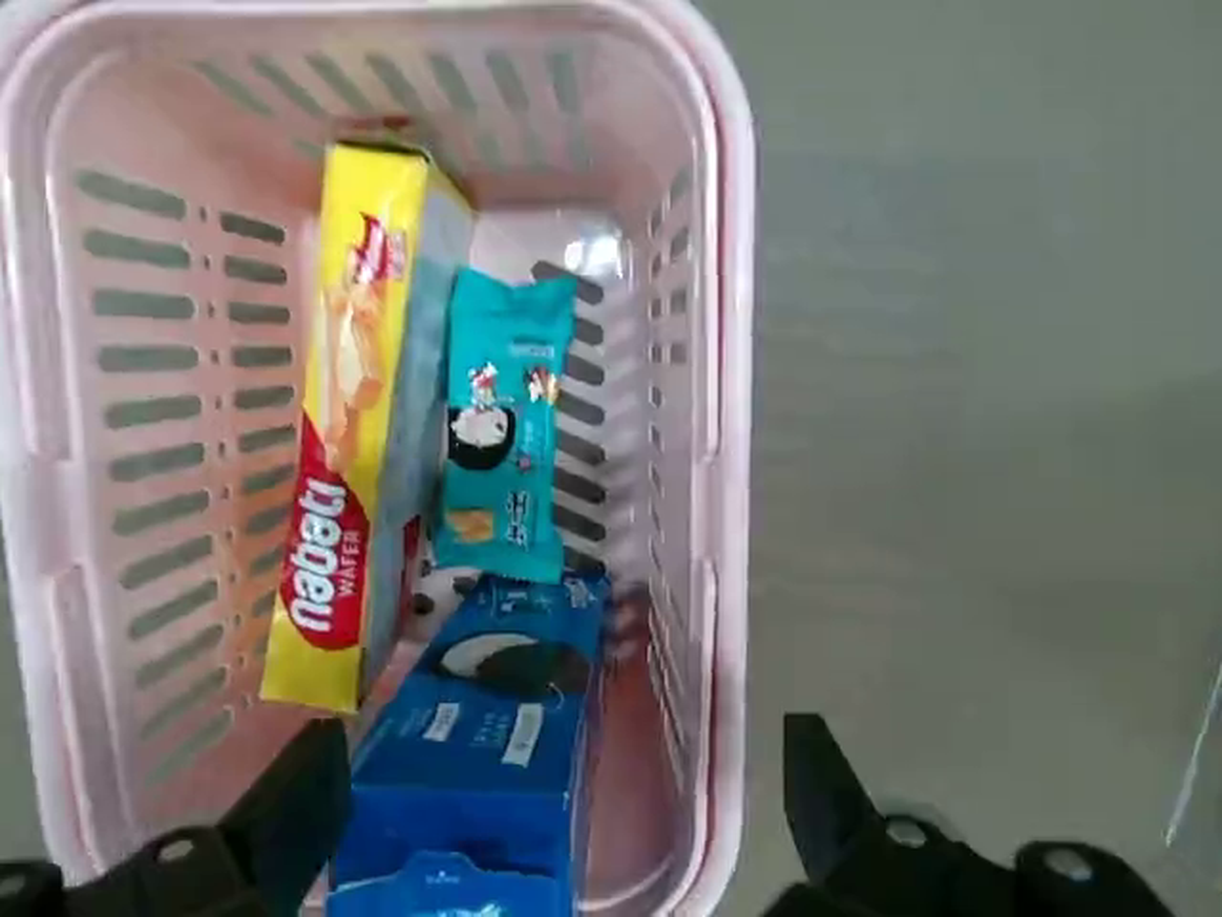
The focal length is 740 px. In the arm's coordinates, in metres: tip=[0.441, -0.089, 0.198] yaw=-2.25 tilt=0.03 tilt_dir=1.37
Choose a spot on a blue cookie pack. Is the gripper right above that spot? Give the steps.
Blue cookie pack: at (468, 768)
Going straight down, the gripper lands at: (606, 525)
Offset right in the image ≈ -0.030 m
Offset up in the image ≈ -0.027 m
Image right, in the arm's axes = (cos(yaw), sin(yaw)) = (cos(-2.25), sin(-2.25)) = (-0.628, -0.778)
Image up, in the arm's axes = (-sin(yaw), cos(yaw)) = (0.778, -0.628)
Move = offset right × image right + offset up × image up = -0.030 × (-0.628, -0.778) + (-0.027) × (0.778, -0.628) = (-0.002, 0.040) m
Goal = tip + move = (0.441, -0.089) + (-0.002, 0.040) = (0.439, -0.049) m
Distance to move = √((-0.002)² + 0.040²) = 0.040 m
Lined up (within 0.02 m)? 0.040 ≥ 0.02, so no
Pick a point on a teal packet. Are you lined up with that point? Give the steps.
Teal packet: at (510, 333)
Going straight down, the gripper lands at: (606, 525)
Offset right in the image ≈ -0.038 m
Offset up in the image ≈ 0.088 m
Image right, in the arm's axes = (cos(yaw), sin(yaw)) = (cos(-2.25), sin(-2.25)) = (-0.628, -0.778)
Image up, in the arm's axes = (-sin(yaw), cos(yaw)) = (0.778, -0.628)
Move = offset right × image right + offset up × image up = -0.038 × (-0.628, -0.778) + 0.088 × (0.778, -0.628) = (0.092, -0.026) m
Goal = tip + move = (0.441, -0.089) + (0.092, -0.026) = (0.533, -0.115) m
Distance to move = √(0.092² + (-0.026)²) = 0.096 m
Lined up (within 0.02 m)? 0.096 ≥ 0.02, so no
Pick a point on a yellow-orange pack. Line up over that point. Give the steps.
Yellow-orange pack: at (396, 220)
Going straight down, the gripper lands at: (606, 525)
Offset right in the image ≈ -0.063 m
Offset up in the image ≈ 0.121 m
Image right, in the arm's axes = (cos(yaw), sin(yaw)) = (cos(-2.25), sin(-2.25)) = (-0.628, -0.778)
Image up, in the arm's axes = (-sin(yaw), cos(yaw)) = (0.778, -0.628)
Move = offset right × image right + offset up × image up = -0.063 × (-0.628, -0.778) + 0.121 × (0.778, -0.628) = (0.134, -0.027) m
Goal = tip + move = (0.441, -0.089) + (0.134, -0.027) = (0.575, -0.116) m
Distance to move = √(0.134² + (-0.027)²) = 0.137 m
Lined up before the move (within 0.02 m)? 0.137 ≥ 0.02, so no
